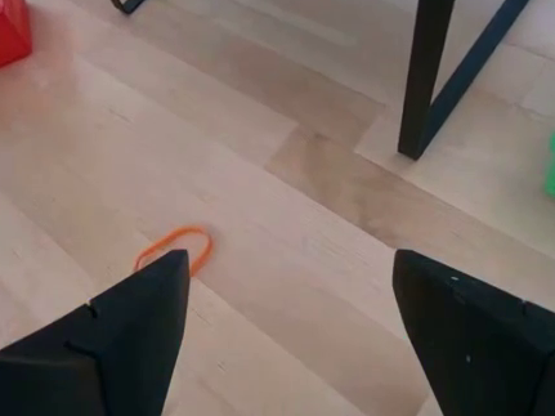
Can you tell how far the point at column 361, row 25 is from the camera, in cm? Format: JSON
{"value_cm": 35.8}
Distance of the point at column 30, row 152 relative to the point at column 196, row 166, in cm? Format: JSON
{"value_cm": 16.0}
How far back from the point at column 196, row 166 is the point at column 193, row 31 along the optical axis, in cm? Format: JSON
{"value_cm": 5.8}
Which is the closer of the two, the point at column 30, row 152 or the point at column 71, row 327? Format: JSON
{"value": "point at column 71, row 327"}
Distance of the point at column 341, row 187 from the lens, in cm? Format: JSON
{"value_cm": 30.3}
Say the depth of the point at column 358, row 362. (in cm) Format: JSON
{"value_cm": 25.7}
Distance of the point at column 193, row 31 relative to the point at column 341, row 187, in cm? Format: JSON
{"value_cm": 21.3}
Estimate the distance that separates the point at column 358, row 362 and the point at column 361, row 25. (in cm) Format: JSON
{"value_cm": 27.0}
